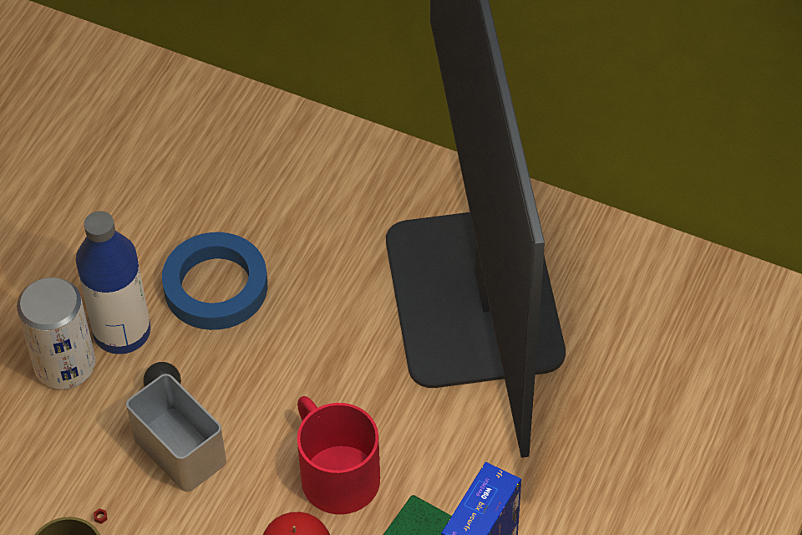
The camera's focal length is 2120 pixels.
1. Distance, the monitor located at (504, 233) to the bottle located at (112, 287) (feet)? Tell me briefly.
Somewhere around 1.5 ft.
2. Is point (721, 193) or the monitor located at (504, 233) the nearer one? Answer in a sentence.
The monitor located at (504, 233) is the nearer one.
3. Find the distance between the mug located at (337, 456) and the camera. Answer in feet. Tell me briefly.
Somewhere near 7.2 ft.
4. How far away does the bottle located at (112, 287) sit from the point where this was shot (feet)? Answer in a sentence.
Its depth is about 7.2 ft.
